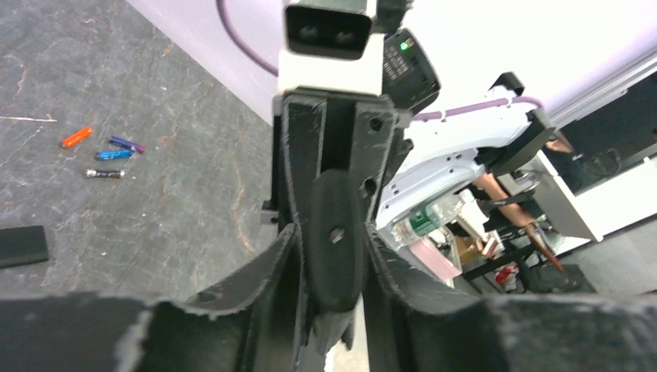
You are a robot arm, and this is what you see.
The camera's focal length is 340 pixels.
### Which is further off, the surface at (562, 16) or the surface at (231, 222)?
[A] the surface at (562, 16) [B] the surface at (231, 222)
[A] the surface at (562, 16)

### What's the camera's distance to the surface at (641, 49)?
[A] 48 inches [B] 89 inches [C] 14 inches [D] 26 inches
[D] 26 inches

### What's the length of the vector from the surface at (72, 133) to the surface at (335, 84)?
[A] 7 inches [B] 5 inches [C] 16 inches [D] 11 inches
[C] 16 inches

### What depth would a depth sensor at the camera report for the surface at (72, 133)?
[A] 10 inches [B] 27 inches [C] 44 inches [D] 17 inches
[D] 17 inches

### Which has the larger distance to the camera, the surface at (200, 29) or the surface at (335, 84)?
[A] the surface at (335, 84) [B] the surface at (200, 29)
[B] the surface at (200, 29)

### Straight-line distance, the surface at (641, 49) to the surface at (507, 114)?
[A] 43 inches [B] 10 inches [C] 21 inches
[C] 21 inches

### Taking depth into account, what's the distance between the surface at (231, 222) and the surface at (200, 29)?
[A] 17 inches [B] 35 inches
[A] 17 inches

